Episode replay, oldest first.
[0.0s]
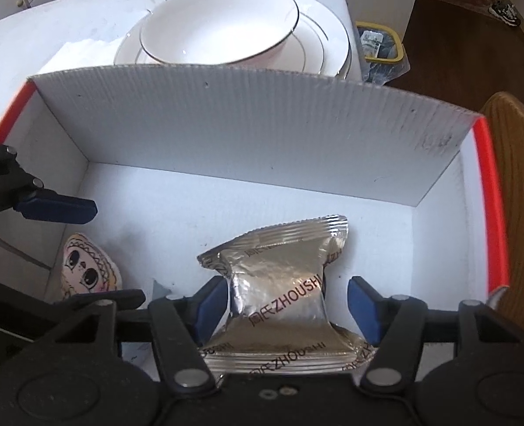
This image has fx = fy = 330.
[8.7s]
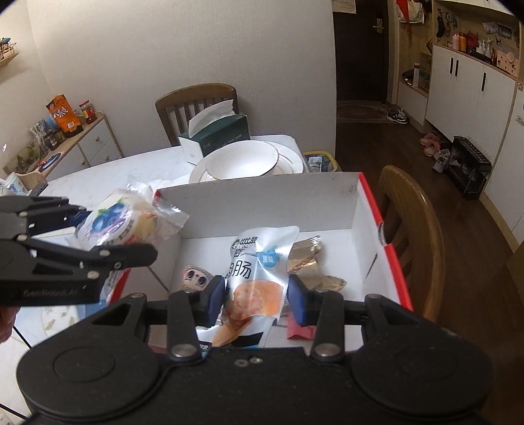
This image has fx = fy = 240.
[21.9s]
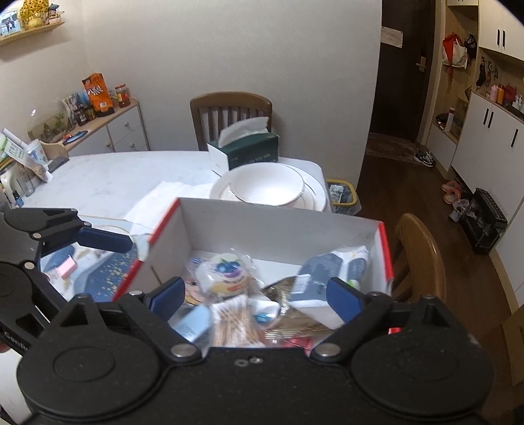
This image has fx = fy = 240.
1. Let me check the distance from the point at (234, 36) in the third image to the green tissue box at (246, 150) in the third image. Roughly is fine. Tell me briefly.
Looks like 32 inches.
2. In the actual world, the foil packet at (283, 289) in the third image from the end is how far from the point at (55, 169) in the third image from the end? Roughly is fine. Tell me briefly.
approx 7 inches
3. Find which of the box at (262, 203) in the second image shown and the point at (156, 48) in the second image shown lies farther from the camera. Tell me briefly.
The point at (156, 48) in the second image shown is deeper.
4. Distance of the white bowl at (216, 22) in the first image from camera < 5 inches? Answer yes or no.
No
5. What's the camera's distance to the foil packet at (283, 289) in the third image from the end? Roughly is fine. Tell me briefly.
I'd say 7 inches.
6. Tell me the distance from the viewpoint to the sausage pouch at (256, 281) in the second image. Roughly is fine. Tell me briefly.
5 inches from the camera.
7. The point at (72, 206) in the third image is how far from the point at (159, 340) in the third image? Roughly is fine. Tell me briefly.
Straight line: 25 inches.
